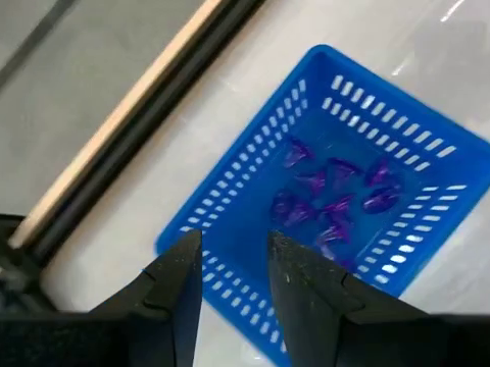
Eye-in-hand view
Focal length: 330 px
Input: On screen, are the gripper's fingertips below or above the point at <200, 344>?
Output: In the frame, the gripper's fingertips are above the point at <200, 344>.
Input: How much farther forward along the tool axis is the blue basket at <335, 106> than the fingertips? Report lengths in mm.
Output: About 123 millimeters along the axis.
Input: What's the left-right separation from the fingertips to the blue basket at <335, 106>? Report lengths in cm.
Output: 7.4 centimeters right or so.
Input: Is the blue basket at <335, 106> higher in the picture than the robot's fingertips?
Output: Yes.
